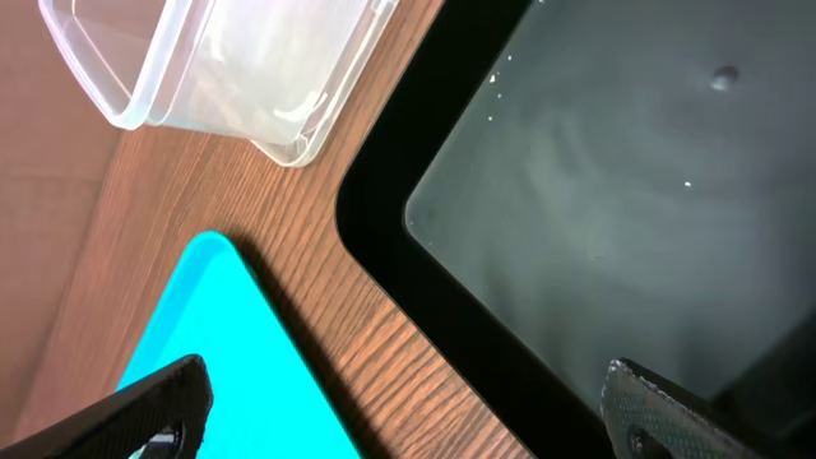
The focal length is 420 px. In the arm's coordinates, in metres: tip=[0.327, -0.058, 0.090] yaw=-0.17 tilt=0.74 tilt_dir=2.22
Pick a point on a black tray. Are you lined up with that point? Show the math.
Black tray: pixel (545, 415)
Where the gripper would land if it went straight down: (534, 319)
Offset right in the image ~ 0.010 m
Offset up in the image ~ -0.032 m
Image right, in the arm's axes = (cos(yaw), sin(yaw)) = (cos(-0.17), sin(-0.17)) = (0.986, -0.169)
Image up, in the arm's axes = (-sin(yaw), cos(yaw)) = (0.169, 0.986)
Move = offset right * image right + offset up * image up = 0.010 * (0.986, -0.169) + (-0.032) * (0.169, 0.986) = (0.004, -0.033) m
New position = tip + move = (0.327, -0.058) + (0.004, -0.033) = (0.331, -0.091) m
Distance to move = sqrt(0.004**2 + (-0.033)**2) = 0.033 m
Lined up (within 0.02 m)? 0.033 >= 0.02, so no
